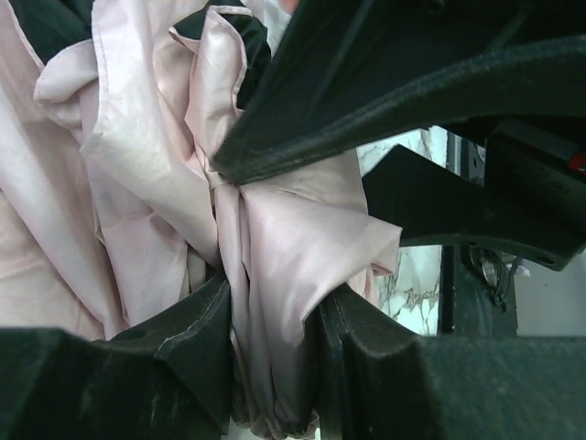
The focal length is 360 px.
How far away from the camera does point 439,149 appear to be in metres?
0.369

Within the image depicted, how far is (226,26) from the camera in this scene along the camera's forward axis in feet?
0.371

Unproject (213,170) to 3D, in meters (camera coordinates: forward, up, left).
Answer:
(0.114, 0.017, 0.026)

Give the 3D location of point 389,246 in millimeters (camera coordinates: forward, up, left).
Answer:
(115, -7, -30)

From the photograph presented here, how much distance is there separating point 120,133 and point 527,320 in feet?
1.429

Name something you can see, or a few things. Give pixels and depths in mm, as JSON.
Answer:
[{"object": "umbrella", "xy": [137, 183], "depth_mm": 100}]

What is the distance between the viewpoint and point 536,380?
0.105 ft

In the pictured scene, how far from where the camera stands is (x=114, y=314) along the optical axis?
4.53 inches

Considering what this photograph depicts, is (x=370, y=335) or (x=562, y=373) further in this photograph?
(x=370, y=335)

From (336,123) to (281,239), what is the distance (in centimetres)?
3.6

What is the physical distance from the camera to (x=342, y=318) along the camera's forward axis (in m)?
0.085

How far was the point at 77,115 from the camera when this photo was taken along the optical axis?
115 mm

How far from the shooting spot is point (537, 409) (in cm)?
3.0

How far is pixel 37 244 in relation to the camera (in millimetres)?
106

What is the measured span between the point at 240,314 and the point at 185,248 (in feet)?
0.093

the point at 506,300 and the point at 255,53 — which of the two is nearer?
the point at 255,53

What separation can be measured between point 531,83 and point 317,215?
0.061 metres

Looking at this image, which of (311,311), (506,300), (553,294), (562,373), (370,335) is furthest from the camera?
(553,294)
